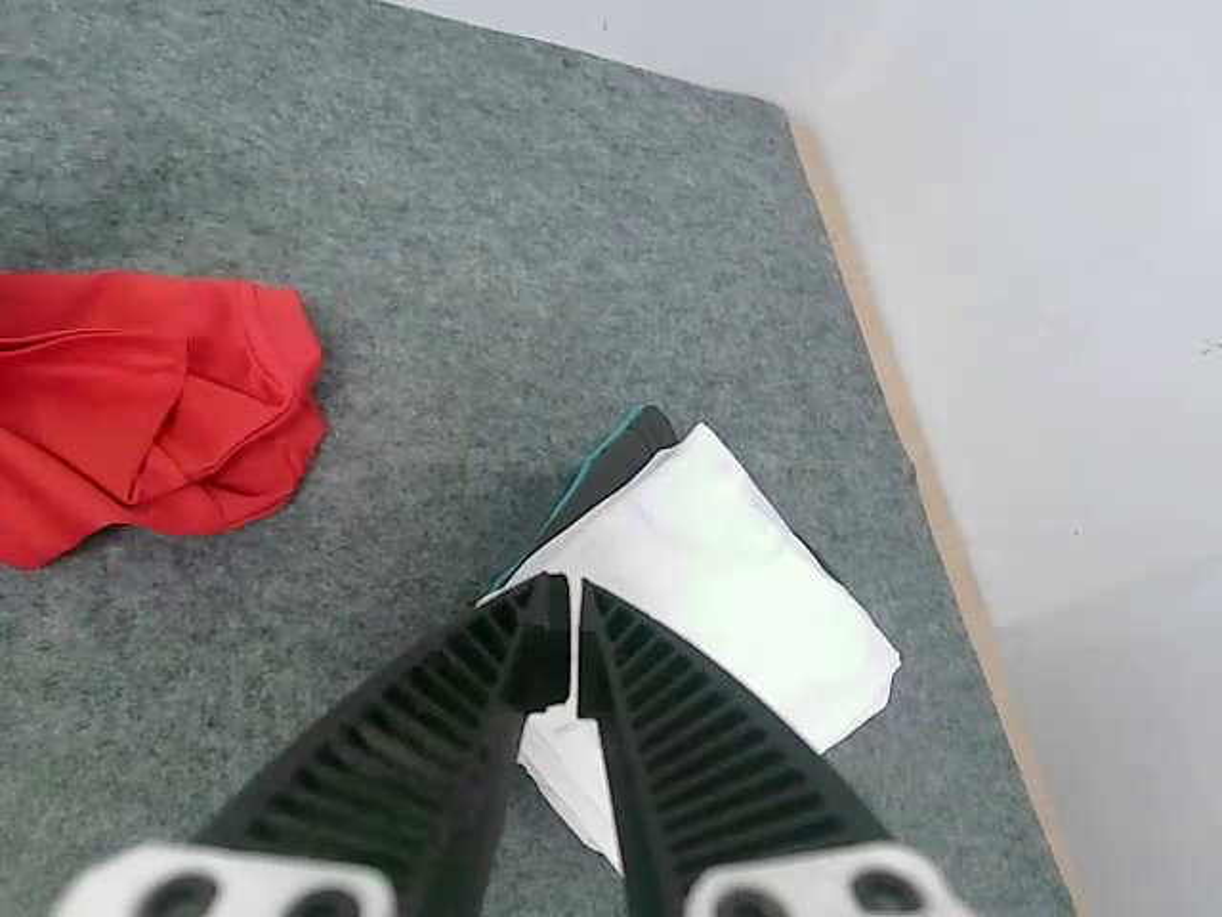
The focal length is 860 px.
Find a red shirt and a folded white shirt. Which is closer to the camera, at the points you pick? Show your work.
Red shirt: at (153, 400), depth ≈ 33.7 cm
Folded white shirt: at (734, 593), depth ≈ 37.8 cm
Compare the depths: 33.7 < 37.8
Closer: red shirt
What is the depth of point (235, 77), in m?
0.43
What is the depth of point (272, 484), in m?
0.35
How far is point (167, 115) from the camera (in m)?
0.41
